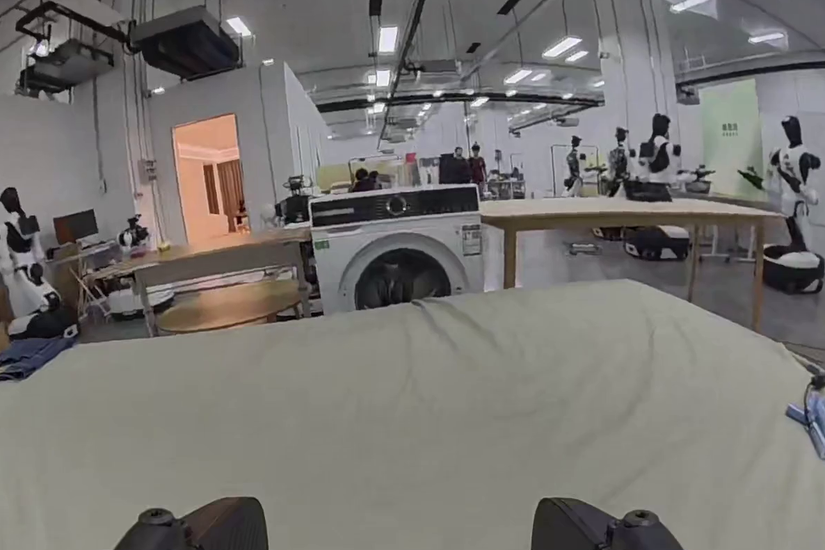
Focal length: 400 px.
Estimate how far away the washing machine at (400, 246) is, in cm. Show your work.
Real size ≈ 57.9 cm
Opposite edges: (314, 256), (482, 237)
Size in pixels = √((482 - 314)² + (256 - 237)²) = 169 px
Distance from the camera = focal length · real size / size in pixels = 400 · 57.9 / 169 = 137.0 cm
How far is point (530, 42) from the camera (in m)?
6.881
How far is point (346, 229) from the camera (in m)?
1.279
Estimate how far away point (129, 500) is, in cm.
36.5
